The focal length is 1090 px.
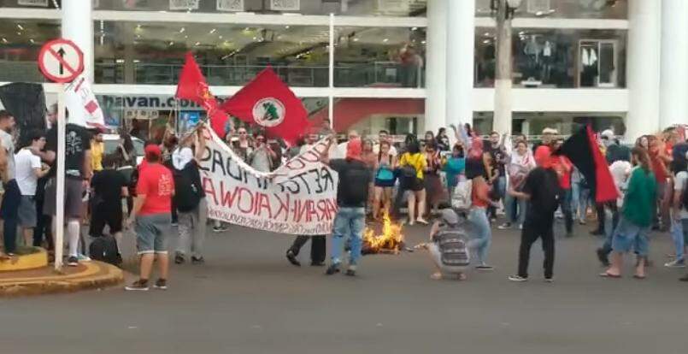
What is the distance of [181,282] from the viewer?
13727 millimetres

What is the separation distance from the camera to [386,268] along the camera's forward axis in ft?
51.0

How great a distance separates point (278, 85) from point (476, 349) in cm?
736

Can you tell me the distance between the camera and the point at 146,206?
508 inches

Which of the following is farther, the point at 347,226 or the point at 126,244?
the point at 126,244

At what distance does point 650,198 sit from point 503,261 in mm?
2713

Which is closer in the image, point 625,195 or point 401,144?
point 625,195

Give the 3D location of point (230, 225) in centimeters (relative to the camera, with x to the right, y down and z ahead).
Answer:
(-222, 94, 2136)

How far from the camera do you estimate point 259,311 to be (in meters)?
11.6

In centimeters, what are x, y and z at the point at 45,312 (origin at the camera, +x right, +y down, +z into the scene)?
(-306, 139, 1120)

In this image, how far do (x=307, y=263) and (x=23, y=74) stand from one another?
91.1ft

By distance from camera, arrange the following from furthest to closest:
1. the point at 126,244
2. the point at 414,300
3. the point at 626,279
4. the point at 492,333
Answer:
the point at 126,244 > the point at 626,279 > the point at 414,300 > the point at 492,333

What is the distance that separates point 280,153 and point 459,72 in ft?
55.4

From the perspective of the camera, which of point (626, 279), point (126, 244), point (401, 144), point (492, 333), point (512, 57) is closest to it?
point (492, 333)

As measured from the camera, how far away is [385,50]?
144ft

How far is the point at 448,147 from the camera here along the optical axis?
25938mm

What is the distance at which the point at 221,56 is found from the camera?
42.9m

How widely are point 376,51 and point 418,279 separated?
2993 cm

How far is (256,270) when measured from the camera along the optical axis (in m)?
15.1

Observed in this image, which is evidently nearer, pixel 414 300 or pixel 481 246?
pixel 414 300

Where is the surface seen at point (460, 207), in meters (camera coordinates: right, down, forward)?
(1.69, 0.44, 15.90)

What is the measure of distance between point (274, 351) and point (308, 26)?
34.9 meters

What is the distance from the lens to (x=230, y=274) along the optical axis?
47.9 ft
